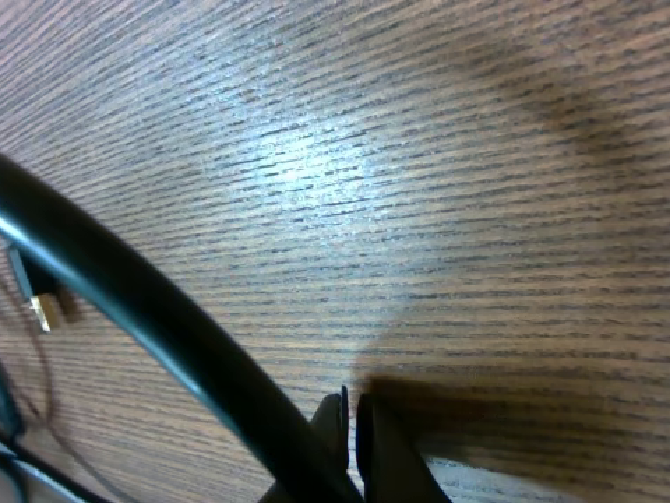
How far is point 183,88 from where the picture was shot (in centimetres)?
10.1

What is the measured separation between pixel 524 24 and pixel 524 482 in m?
0.079

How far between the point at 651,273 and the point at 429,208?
3.5 centimetres

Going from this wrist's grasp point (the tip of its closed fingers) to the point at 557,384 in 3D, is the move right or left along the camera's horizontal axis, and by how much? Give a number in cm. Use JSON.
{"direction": "right", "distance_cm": 3.3}

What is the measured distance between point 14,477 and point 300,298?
21.8cm

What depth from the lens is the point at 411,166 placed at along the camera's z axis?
3.07 inches

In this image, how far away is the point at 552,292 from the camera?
0.231ft

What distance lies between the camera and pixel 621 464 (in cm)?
7.2

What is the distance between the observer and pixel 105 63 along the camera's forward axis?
0.371 feet

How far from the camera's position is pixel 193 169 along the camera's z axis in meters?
0.107

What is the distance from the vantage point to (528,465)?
8.1 centimetres

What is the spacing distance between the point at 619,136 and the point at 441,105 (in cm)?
2.6

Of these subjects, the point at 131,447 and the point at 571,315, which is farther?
the point at 131,447

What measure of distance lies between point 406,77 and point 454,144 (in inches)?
0.54

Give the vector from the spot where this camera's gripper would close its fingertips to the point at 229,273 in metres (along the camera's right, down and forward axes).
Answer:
(-0.030, -0.029, 0.015)

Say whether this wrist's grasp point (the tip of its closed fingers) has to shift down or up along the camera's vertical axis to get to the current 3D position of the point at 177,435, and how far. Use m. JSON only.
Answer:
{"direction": "down", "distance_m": 0.022}

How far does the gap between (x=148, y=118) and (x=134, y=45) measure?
0.016 m

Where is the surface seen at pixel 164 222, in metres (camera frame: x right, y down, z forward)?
(-0.043, -0.007, 0.118)

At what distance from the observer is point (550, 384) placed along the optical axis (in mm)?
75

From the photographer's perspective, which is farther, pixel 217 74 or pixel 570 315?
pixel 217 74

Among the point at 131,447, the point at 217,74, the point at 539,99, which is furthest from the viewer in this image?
the point at 131,447

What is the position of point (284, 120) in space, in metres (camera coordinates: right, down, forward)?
(-0.010, -0.026, 0.089)

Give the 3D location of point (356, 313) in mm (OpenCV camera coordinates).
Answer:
(5, 13, 93)

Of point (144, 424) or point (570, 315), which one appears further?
point (144, 424)

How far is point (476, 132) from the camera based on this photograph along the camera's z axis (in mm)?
70

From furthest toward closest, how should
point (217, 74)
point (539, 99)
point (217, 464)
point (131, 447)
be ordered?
1. point (131, 447)
2. point (217, 464)
3. point (217, 74)
4. point (539, 99)

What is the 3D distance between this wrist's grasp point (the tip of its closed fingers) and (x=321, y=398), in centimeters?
1.3
